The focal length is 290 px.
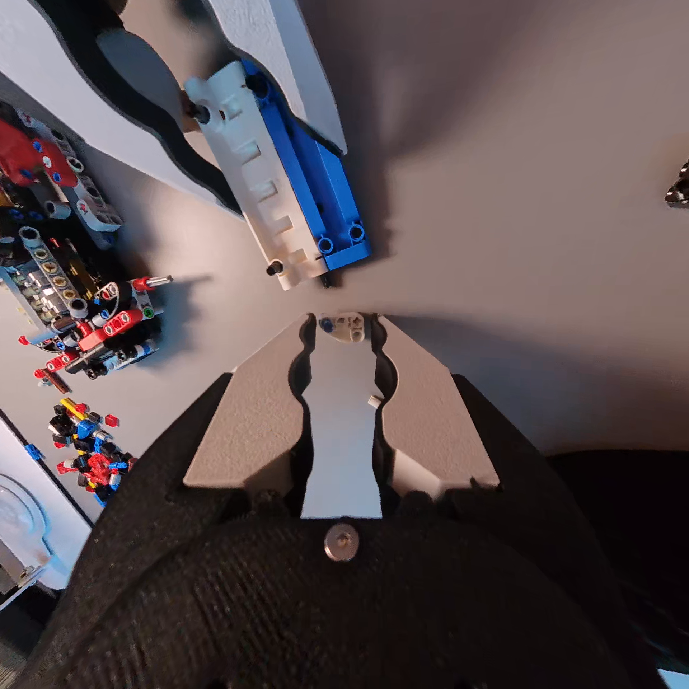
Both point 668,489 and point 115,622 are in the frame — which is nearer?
point 115,622

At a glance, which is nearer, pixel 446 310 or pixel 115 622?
pixel 115 622

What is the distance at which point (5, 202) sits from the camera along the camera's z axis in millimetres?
154

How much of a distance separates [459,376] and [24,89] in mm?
163

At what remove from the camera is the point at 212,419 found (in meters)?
0.078

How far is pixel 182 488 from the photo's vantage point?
0.204 ft

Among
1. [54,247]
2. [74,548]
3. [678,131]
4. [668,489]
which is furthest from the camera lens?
[74,548]

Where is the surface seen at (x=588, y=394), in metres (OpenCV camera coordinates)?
(0.119, 0.025, 0.141)

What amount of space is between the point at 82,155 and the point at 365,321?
190 millimetres

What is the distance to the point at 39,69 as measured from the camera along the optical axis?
86 millimetres

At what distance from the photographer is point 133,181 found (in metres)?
0.165

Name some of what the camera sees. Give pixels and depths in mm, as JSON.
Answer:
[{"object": "half-built model", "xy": [74, 298], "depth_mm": 154}, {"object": "small white connector", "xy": [345, 328], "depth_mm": 149}]

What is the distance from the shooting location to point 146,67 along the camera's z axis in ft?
0.378

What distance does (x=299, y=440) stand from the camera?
72 millimetres

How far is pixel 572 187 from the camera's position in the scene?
0.390ft

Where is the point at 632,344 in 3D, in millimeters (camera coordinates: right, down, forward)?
(130, 0, 130)

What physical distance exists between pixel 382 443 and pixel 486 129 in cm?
13.3
